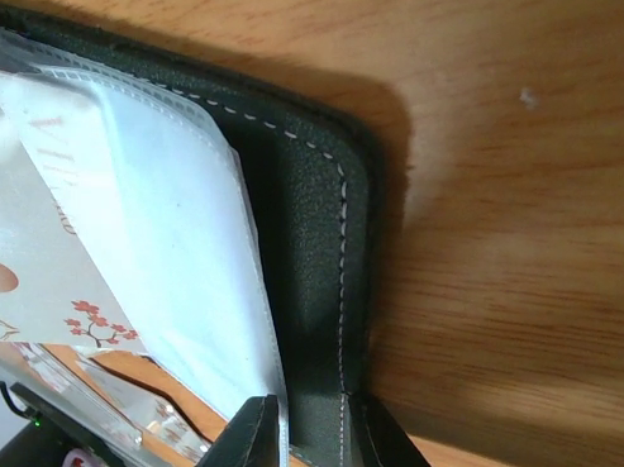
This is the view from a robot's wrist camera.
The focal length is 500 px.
what is distance of the spot at pixel <238, 343> to the camera
Measure in centimeters. Roughly is fine. Answer in a sentence.
I'd estimate 9cm.
what is distance of the spot at pixel <191, 89> to the camera
Measure in centimeters. Roughly is fine. Answer in a sentence.
I'd estimate 6cm.
what is distance of the spot at pixel <17, 147> to the camera
Measure in centimeters. Roughly is fine. Answer in a sentence.
I'd estimate 8cm.
what is distance of the spot at pixel <165, 341> to the camera
Measure in centimeters. Roughly is fine. Answer in a sentence.
I'd estimate 12cm.
